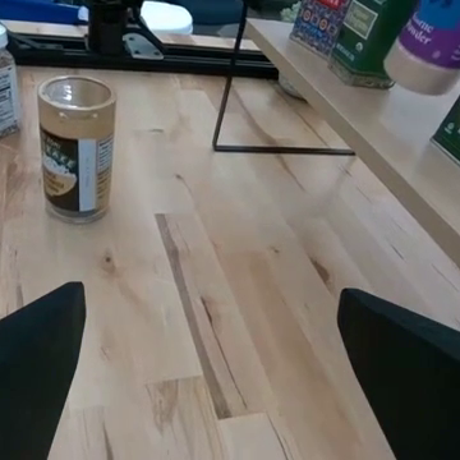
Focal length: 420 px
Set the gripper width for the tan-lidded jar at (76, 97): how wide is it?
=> Approximately 5.6cm
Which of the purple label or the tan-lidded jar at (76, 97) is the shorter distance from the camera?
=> The purple label
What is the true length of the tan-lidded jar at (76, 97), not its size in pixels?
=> Approximately 12.2cm
